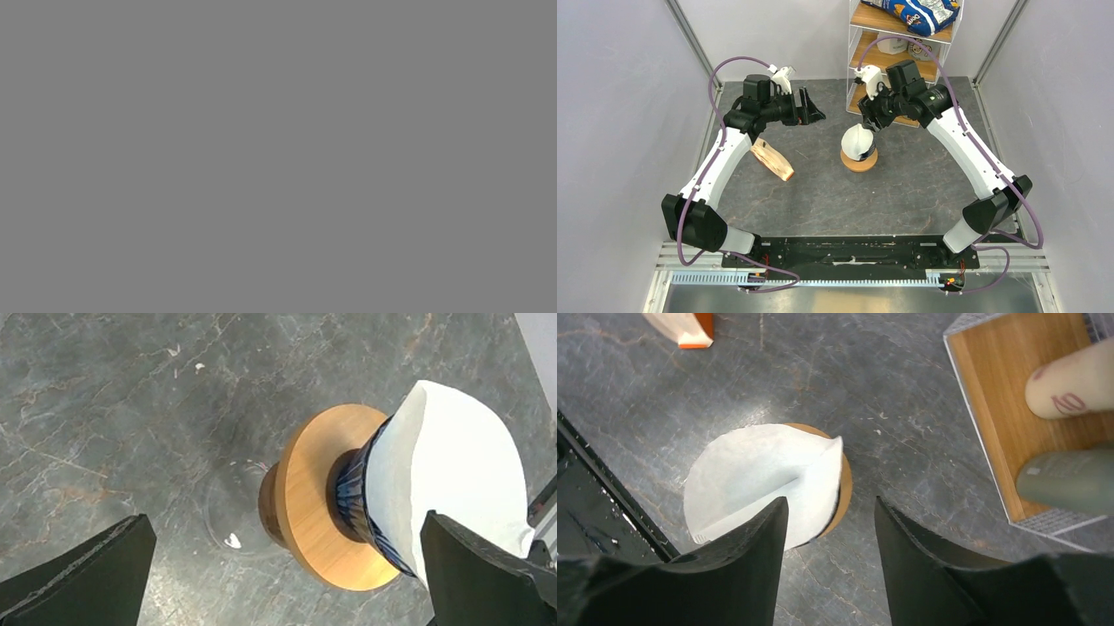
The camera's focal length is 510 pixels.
1. How much approach distance remains between the fingertips and the dripper seen at (354, 498)?
81 mm
2. For alignment with the dripper seen at (354, 498), would you move the gripper left or right?
right
